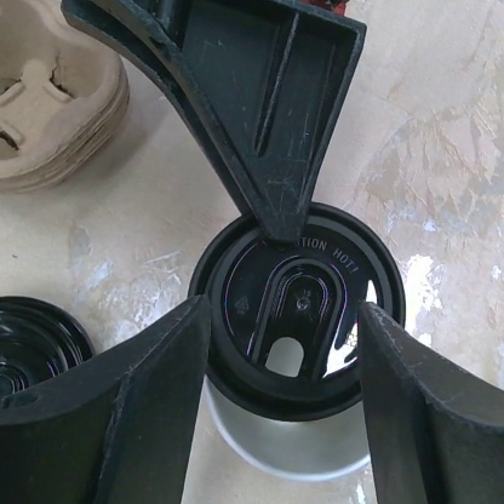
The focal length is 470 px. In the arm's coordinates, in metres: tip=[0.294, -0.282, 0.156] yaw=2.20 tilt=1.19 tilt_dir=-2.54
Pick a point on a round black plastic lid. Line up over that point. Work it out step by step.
Round black plastic lid: at (285, 301)
Spot straight below the gripper: (279, 330)
Error right in the picture ≈ 0.002 m
Error up in the picture ≈ 0.011 m
Picture right, in the arm's axes = (cos(yaw), sin(yaw)) = (cos(2.20), sin(2.20)) = (-0.589, 0.808)
Picture up, in the arm's axes = (-sin(yaw), cos(yaw)) = (-0.808, -0.589)
Move = error right × picture right + error up × picture up = 0.002 × (-0.589, 0.808) + 0.011 × (-0.808, -0.589) = (-0.010, -0.005) m
Goal = tip + move = (0.294, -0.282) + (-0.010, -0.005) = (0.284, -0.287) m
Distance to move = √((-0.010)² + (-0.005)²) = 0.011 m
Lined up to begin with (within 0.02 m)? 0.011 < 0.02, so yes
